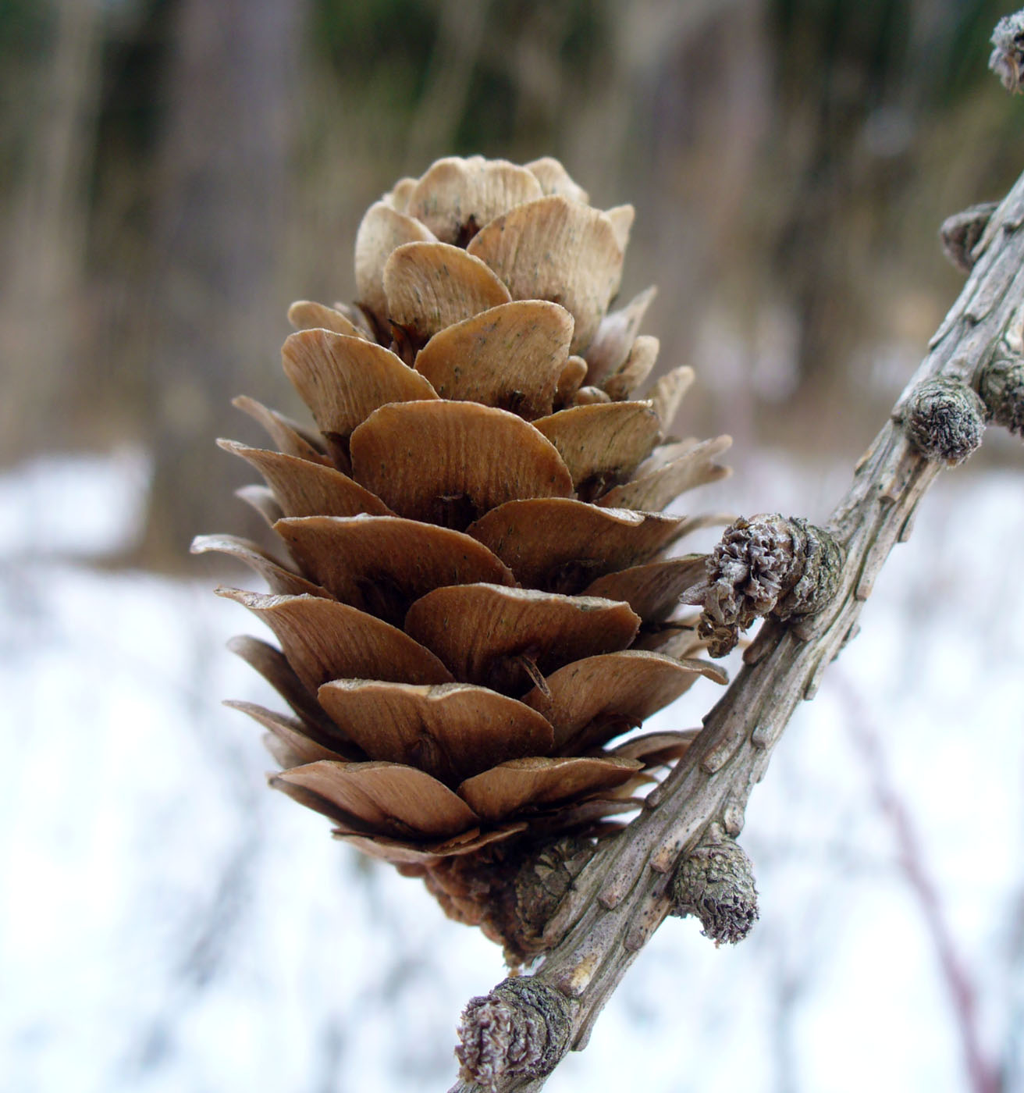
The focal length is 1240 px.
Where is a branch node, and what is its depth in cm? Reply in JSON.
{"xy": [764, 576], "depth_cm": 4.9}
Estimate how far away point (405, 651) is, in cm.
5.3
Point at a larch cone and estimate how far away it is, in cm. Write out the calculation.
Location: (477, 539)
Endpoints: (460, 916), (488, 161)
Apparent span = √((488 - 460)² + (916 - 161)²) = 756 px
Physical span ≈ 3.3 cm
Distance from the camera = focal length × physical span / apparent span = 1240 × 3.3 / 756 = 5.4 cm
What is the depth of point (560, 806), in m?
0.06
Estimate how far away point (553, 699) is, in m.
0.05
